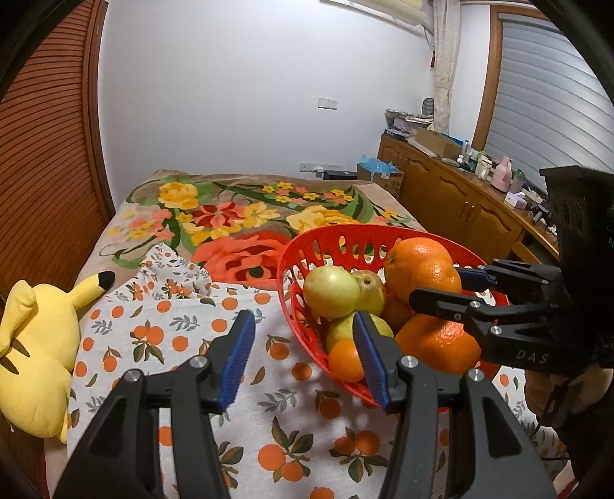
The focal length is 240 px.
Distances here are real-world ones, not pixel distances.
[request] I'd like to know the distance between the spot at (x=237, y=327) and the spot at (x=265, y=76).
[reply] 196.8 cm
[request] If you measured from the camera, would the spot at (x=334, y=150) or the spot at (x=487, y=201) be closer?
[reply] the spot at (x=487, y=201)
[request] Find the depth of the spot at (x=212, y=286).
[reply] 54.6 cm
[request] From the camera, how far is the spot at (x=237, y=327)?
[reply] 10.2 cm
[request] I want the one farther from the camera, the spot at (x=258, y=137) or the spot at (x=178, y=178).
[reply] the spot at (x=258, y=137)
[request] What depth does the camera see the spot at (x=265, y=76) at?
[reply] 143.0 cm
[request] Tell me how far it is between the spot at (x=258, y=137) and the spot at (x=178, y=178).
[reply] 98.0 cm
